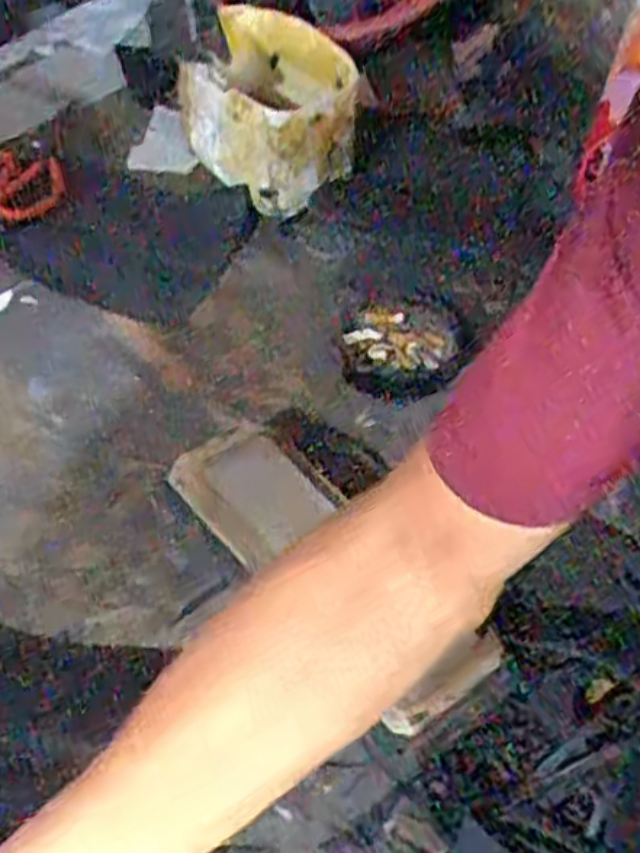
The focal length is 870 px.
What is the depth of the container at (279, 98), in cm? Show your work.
Edge pixels: (272, 9), (272, 218)
Physical size ≈ 19.0 cm
Apparent size = 218 − 9 = 209 px
Distance from the camera = focal length × physical size ÷ apparent size = 870 × 19.0 ÷ 209 = 79.1 cm
